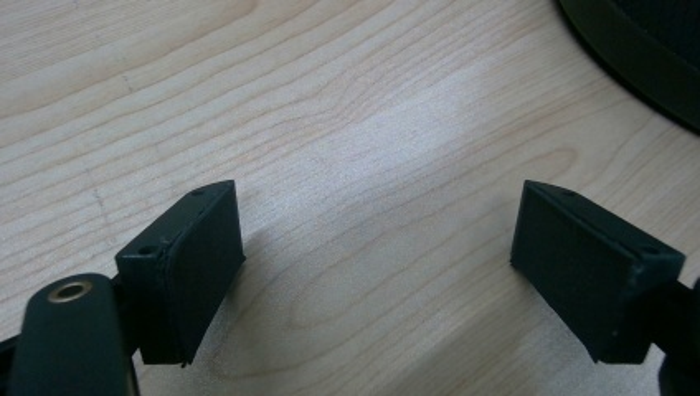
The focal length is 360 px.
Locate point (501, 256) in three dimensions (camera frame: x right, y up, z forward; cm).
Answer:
(4.3, -1.7, 10.2)

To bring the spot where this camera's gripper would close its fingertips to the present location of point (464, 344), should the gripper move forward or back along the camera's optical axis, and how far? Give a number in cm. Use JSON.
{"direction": "back", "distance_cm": 2.2}

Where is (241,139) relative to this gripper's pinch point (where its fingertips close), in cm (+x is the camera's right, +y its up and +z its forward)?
(-4.6, 2.7, 0.5)

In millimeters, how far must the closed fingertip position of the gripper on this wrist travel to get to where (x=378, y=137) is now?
28

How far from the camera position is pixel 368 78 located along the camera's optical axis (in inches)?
5.14

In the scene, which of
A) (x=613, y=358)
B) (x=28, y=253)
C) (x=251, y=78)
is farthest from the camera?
(x=251, y=78)

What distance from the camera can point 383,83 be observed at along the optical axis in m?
0.129

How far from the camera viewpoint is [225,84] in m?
0.129

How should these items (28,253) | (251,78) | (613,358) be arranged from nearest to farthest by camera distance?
(613,358) → (28,253) → (251,78)

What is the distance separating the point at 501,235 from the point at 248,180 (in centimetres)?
7.8

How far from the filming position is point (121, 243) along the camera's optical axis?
0.338ft

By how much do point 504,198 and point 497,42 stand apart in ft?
0.224

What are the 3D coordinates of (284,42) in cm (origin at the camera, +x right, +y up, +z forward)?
(-2.5, 6.1, 13.8)

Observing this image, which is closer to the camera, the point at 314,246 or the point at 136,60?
the point at 314,246

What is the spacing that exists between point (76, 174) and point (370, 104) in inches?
3.86

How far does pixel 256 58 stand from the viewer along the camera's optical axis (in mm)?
134

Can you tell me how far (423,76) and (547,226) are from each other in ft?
0.248

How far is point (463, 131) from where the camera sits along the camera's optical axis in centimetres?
12.1

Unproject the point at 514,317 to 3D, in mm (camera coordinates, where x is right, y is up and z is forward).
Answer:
(44, -32, 95)

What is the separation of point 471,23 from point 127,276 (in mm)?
146

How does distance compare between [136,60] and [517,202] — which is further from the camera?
[136,60]

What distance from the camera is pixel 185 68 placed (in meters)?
0.132

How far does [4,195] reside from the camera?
110 mm

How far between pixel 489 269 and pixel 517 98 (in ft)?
0.214

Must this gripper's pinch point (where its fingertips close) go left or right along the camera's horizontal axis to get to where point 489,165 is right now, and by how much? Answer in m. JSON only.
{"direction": "right", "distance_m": 0.035}

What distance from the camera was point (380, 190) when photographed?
0.365 feet

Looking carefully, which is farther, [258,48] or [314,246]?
[258,48]
